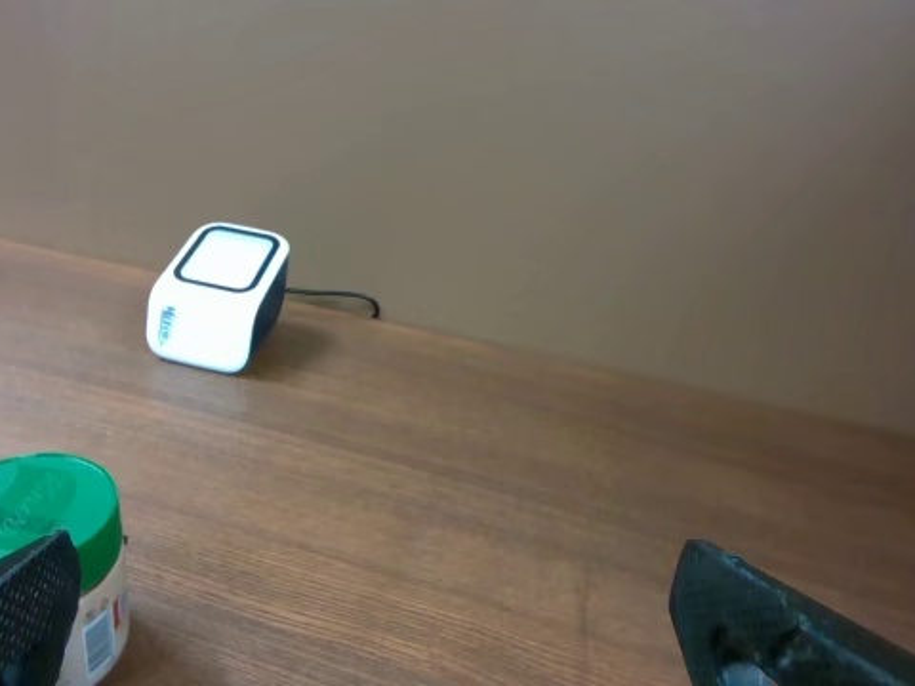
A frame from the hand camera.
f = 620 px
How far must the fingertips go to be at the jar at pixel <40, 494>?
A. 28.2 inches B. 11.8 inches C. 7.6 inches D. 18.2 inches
C
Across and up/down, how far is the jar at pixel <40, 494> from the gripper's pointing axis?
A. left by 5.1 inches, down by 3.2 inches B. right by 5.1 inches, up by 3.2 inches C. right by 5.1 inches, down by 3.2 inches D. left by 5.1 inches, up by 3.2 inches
A
